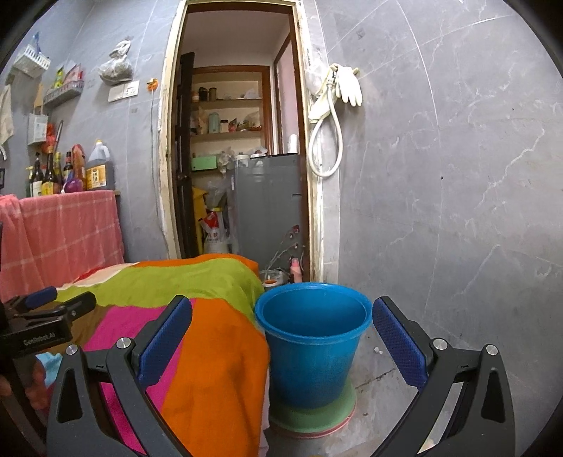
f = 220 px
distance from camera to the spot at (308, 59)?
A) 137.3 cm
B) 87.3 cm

B)

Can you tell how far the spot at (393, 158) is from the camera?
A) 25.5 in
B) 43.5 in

A)

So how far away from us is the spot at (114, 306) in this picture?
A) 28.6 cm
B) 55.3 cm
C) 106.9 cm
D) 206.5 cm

A)

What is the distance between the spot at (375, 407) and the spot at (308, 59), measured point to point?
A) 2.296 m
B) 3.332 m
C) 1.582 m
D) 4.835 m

C)

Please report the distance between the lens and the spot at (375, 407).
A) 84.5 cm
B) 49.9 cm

B)

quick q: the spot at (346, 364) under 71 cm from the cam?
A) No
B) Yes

B)

